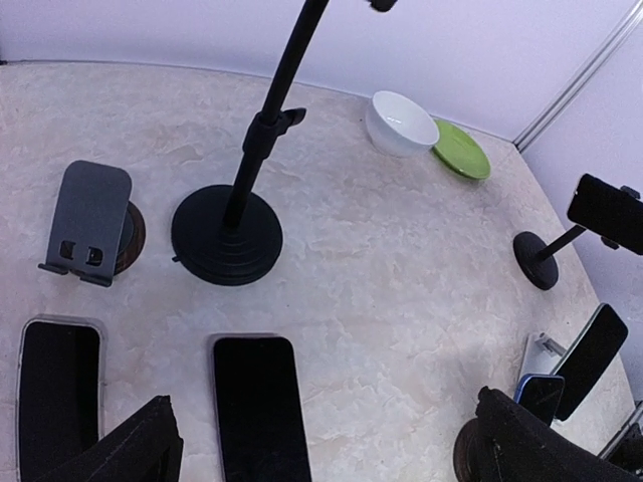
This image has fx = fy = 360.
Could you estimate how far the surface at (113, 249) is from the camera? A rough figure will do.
approximately 26 cm
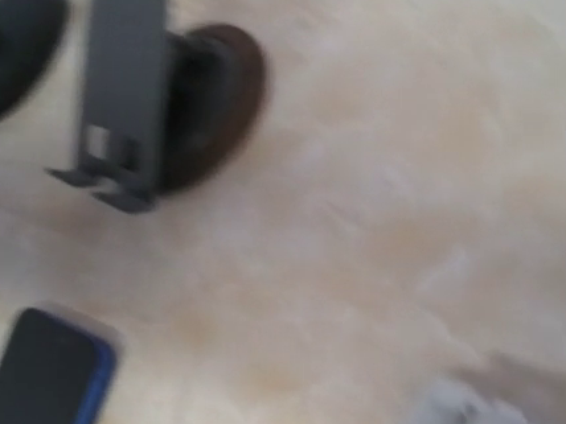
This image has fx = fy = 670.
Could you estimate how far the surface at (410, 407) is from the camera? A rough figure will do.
approximately 22 cm
